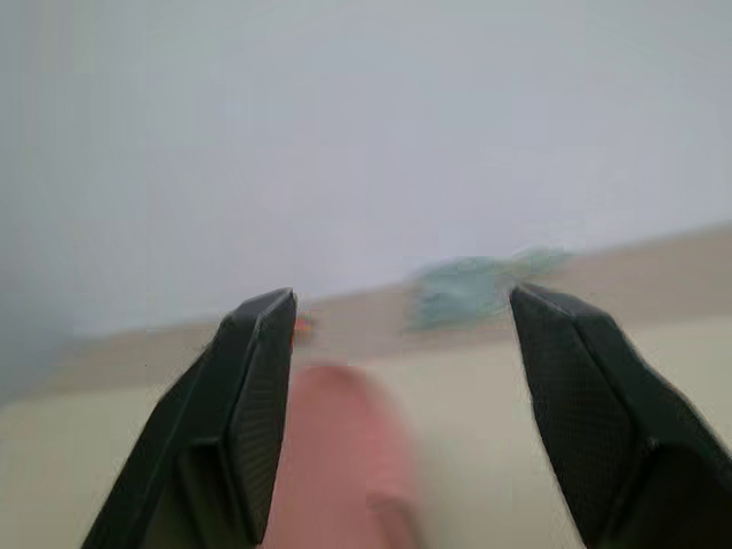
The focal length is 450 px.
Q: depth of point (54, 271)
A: 82.3 centimetres.
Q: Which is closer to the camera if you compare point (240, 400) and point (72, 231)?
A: Point (240, 400).
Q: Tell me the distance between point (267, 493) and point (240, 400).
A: 2.1 centimetres.
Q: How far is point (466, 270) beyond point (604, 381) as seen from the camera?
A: 50.3 centimetres.
